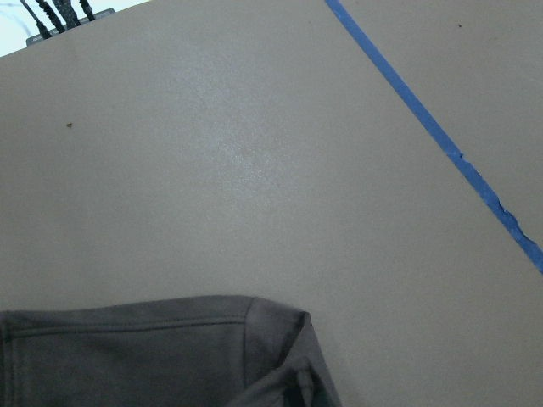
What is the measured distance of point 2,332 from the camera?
0.212 meters

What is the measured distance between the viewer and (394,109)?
0.279 m

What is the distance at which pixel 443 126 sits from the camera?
0.898 ft

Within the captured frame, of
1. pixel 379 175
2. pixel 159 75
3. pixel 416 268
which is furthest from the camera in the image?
pixel 159 75

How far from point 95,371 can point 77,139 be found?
0.479 ft

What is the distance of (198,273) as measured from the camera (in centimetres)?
22.9

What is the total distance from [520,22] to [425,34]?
0.266 feet

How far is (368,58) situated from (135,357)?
0.838 feet

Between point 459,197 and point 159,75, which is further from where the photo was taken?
point 159,75

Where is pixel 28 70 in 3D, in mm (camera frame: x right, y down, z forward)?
(-174, -94, 279)

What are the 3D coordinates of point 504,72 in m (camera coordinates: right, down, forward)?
(0.174, -0.097, 0.293)

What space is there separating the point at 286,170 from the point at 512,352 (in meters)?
0.169

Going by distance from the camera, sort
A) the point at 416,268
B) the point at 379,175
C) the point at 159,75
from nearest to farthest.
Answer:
the point at 416,268 < the point at 379,175 < the point at 159,75

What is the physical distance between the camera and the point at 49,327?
0.214 meters

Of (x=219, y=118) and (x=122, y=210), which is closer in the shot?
(x=122, y=210)

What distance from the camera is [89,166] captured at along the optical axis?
25.3 cm

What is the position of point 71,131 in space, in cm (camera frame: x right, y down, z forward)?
(-13.4, -4.8, 26.2)

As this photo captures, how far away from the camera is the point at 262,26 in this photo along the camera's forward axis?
0.997 feet

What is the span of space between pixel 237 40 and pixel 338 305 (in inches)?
8.14

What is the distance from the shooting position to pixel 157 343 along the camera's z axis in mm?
212

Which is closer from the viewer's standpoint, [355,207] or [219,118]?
[355,207]

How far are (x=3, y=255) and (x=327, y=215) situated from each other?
7.62 inches

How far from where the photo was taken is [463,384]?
21.2 cm
